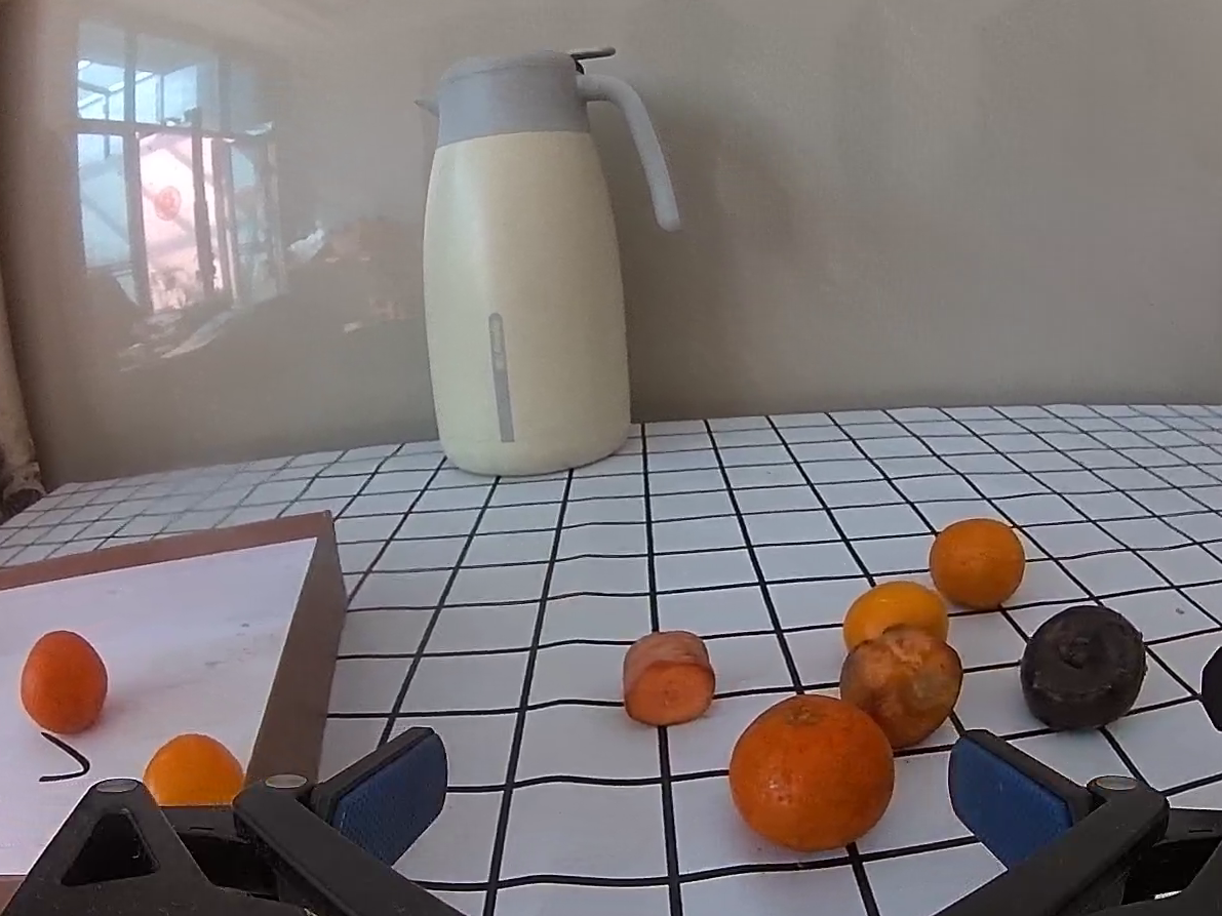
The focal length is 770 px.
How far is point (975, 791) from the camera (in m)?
0.12
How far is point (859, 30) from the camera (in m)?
0.49
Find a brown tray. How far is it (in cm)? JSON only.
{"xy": [291, 664], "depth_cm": 20.8}
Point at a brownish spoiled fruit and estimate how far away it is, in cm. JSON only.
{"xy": [902, 681], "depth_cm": 21.5}
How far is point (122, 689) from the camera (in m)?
0.25
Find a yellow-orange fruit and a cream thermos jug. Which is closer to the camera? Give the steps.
Yellow-orange fruit: at (894, 614), depth ≈ 24.8 cm
Cream thermos jug: at (527, 274), depth ≈ 42.9 cm
Depths: 24.8 < 42.9
Closer to the camera: yellow-orange fruit
